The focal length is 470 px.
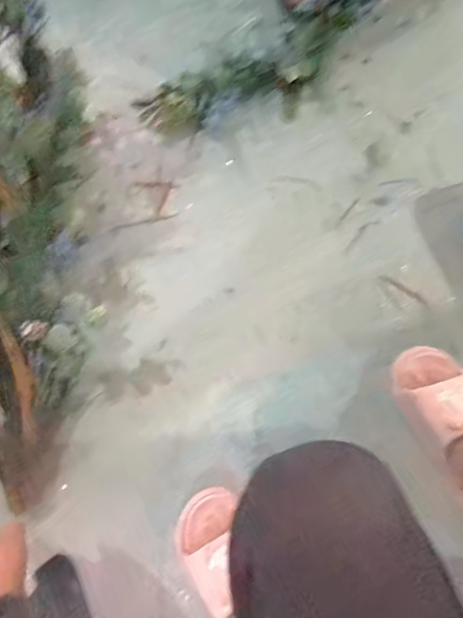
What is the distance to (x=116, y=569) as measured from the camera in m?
0.63

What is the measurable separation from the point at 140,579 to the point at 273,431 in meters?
0.26

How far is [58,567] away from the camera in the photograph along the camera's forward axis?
41.6cm

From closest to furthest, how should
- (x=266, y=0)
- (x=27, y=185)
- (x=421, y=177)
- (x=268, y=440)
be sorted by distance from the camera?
(x=27, y=185) → (x=268, y=440) → (x=421, y=177) → (x=266, y=0)

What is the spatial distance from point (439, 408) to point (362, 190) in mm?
363

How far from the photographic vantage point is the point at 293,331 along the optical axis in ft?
2.35

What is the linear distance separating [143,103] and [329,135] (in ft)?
1.03

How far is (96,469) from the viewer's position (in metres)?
0.66

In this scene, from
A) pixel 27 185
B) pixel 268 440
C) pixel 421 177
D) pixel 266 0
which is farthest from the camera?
pixel 266 0

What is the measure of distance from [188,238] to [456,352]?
0.45 metres

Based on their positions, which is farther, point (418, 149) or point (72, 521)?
point (418, 149)

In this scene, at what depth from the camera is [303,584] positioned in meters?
0.32

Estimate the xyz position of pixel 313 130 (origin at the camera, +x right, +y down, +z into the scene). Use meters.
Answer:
(0.137, -0.301, 0.786)

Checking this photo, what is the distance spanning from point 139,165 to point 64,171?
131mm

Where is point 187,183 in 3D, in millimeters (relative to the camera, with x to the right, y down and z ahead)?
(-69, -197, 723)

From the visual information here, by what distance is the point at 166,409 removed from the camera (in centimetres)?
66.0

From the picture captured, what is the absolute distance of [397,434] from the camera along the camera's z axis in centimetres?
69.6

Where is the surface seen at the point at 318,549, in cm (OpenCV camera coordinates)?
(5.9, 16.4, 33.3)

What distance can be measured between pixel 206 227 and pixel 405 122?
375 millimetres

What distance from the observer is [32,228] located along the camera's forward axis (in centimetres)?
61.8

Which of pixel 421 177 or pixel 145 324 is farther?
pixel 421 177

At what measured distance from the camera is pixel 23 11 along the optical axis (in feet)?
1.79

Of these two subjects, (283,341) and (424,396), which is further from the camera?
(283,341)
